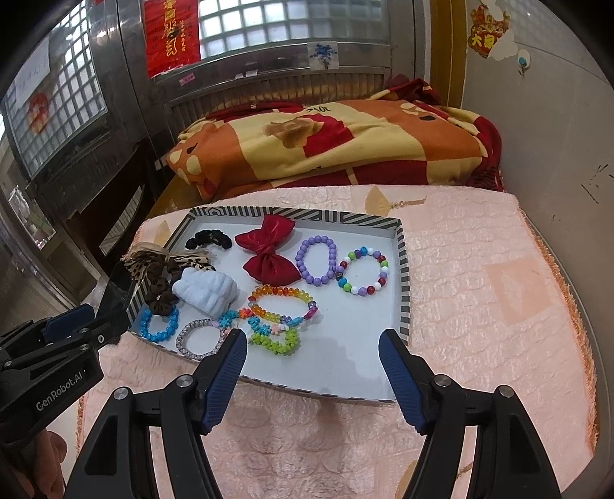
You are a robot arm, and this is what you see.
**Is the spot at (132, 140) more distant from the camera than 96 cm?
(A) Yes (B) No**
B

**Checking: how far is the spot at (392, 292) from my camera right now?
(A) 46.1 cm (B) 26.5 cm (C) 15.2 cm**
B

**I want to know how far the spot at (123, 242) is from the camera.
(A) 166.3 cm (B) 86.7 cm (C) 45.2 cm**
C

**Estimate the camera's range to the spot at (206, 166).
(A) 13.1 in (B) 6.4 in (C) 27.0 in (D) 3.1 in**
A

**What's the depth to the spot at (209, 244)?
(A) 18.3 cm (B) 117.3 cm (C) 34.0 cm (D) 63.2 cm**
C

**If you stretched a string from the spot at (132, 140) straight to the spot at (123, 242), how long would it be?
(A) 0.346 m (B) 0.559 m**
A

